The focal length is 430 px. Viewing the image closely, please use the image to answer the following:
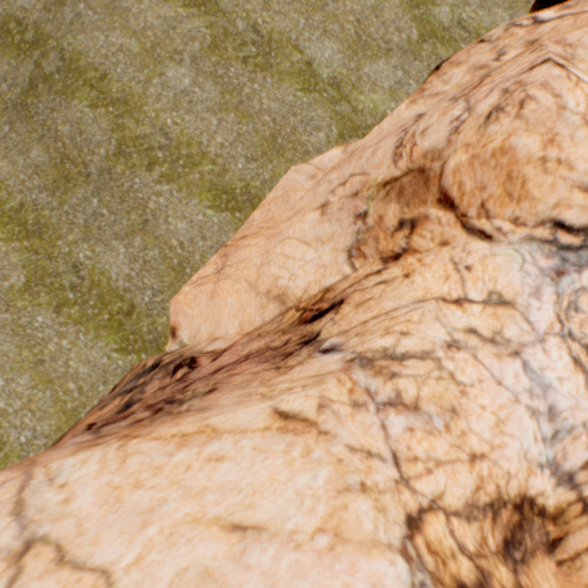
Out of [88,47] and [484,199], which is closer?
[484,199]

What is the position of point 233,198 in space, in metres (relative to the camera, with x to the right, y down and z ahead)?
(-1.16, -1.88, 8.38)

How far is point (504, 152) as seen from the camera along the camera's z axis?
499cm

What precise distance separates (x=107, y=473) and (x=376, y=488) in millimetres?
1805

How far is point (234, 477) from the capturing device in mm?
2863

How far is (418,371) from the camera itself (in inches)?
157

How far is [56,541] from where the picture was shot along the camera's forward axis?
2.60 m

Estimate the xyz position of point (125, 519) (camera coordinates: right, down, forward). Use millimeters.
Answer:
(-998, 1336, 2682)

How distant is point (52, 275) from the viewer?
8.60 m

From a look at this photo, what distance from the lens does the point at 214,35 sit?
9.18 m

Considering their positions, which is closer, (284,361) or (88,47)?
(284,361)

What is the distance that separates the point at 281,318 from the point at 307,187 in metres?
2.91

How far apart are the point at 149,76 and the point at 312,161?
402 cm

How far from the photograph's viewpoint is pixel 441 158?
5.61m

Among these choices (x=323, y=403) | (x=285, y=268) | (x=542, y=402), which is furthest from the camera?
(x=285, y=268)

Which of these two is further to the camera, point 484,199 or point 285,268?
point 285,268

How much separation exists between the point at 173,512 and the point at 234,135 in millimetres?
7445

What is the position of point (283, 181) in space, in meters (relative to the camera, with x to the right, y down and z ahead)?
(-0.19, -2.18, 8.28)

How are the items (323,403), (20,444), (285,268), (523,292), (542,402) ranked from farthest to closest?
(20,444)
(285,268)
(523,292)
(542,402)
(323,403)

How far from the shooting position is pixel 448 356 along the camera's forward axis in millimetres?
4211

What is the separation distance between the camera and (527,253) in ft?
16.2

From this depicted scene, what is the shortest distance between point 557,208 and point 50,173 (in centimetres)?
917

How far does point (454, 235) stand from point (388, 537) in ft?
13.5
